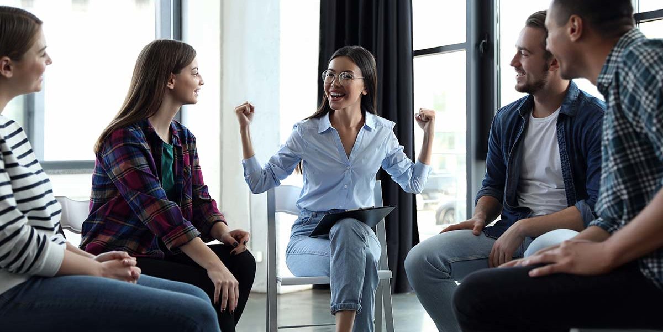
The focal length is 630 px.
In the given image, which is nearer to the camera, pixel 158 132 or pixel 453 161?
pixel 158 132

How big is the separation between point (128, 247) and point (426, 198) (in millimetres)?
2488

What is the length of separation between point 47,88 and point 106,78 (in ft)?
1.18

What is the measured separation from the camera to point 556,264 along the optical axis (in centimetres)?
127

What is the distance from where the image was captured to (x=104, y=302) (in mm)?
1356

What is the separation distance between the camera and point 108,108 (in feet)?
13.0

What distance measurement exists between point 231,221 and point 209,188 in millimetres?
260

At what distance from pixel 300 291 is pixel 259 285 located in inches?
10.4

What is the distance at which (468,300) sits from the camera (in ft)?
4.25

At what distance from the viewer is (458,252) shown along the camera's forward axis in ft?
6.91

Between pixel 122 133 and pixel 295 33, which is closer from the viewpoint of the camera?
pixel 122 133

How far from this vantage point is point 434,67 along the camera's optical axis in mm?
3938

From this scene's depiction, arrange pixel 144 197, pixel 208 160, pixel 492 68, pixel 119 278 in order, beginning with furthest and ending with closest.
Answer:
pixel 208 160 > pixel 492 68 > pixel 144 197 > pixel 119 278

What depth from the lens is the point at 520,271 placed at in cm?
130

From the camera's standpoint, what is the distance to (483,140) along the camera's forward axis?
11.6ft

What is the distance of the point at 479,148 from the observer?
3553 mm

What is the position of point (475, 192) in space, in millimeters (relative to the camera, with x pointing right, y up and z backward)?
(808, -147, -3531)

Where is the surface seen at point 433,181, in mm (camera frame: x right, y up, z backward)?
(653, -97, -4047)

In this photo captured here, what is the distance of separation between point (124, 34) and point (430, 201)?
223cm

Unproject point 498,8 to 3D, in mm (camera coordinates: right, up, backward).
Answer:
(914, 863, -3467)

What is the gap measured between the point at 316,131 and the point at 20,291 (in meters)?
1.43

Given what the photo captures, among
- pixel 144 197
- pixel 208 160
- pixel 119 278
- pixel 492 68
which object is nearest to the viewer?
pixel 119 278
